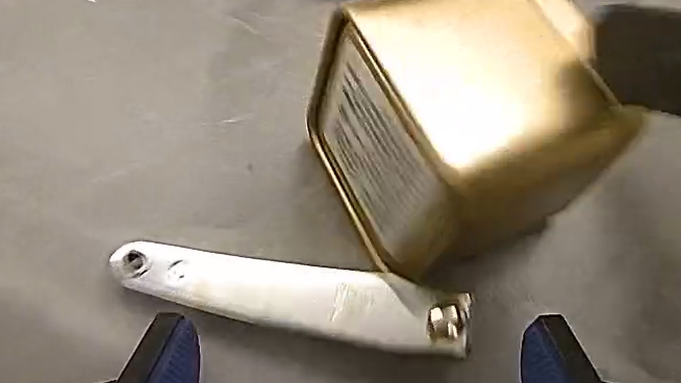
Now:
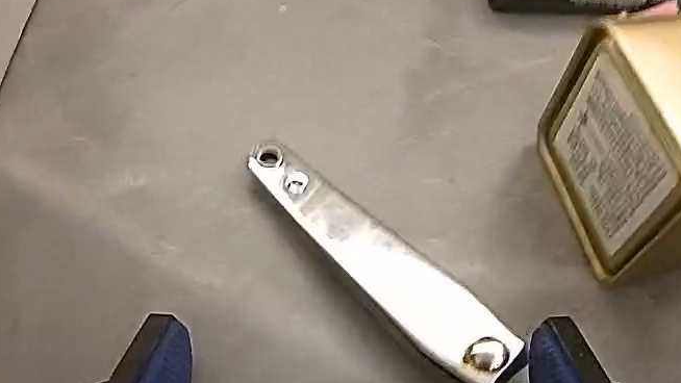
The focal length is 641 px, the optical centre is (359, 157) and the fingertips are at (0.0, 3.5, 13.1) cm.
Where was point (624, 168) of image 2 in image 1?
[384, 164]
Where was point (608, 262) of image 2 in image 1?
[389, 260]
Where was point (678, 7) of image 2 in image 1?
out of view
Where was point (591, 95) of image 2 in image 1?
[345, 86]
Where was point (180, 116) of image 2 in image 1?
out of view
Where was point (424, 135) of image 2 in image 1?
[223, 122]
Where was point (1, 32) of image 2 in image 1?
out of view
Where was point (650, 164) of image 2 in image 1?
[406, 162]
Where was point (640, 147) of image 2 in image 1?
[396, 143]
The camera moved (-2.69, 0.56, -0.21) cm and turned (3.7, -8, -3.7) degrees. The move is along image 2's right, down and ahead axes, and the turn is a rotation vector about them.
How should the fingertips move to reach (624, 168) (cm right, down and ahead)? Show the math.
Same point in image 1: (384, 164)
Lens distortion: too large to triangulate
Depth ≈ 12.5 cm
Right of the camera ≈ 5.5 cm
Down from the camera ≈ 0.2 cm
Offset = (right, down, depth) − fingertips = (5.5, 0.2, 12.5) − (0.0, 3.5, 13.1) = (5.5, -3.3, -0.6) cm
Between the fingers? no
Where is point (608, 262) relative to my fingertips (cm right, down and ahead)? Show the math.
Same point in image 1: (389, 260)
Lens distortion: too large to triangulate
Depth ≈ 13.7 cm
Right of the camera ≈ 5.7 cm
Down from the camera ≈ 2.4 cm
Offset = (right, down, depth) − fingertips = (5.7, 2.4, 13.7) − (0.0, 3.5, 13.1) = (5.7, -1.1, 0.6) cm
Between the fingers? no
